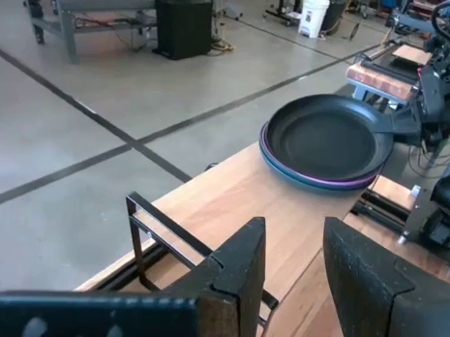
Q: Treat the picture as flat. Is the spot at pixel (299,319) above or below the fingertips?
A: below
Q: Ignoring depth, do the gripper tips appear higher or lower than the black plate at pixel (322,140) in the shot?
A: lower
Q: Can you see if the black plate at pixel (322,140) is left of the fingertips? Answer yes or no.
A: no
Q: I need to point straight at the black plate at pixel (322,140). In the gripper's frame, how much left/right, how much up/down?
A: 7.7 cm to the right and 6.8 cm down
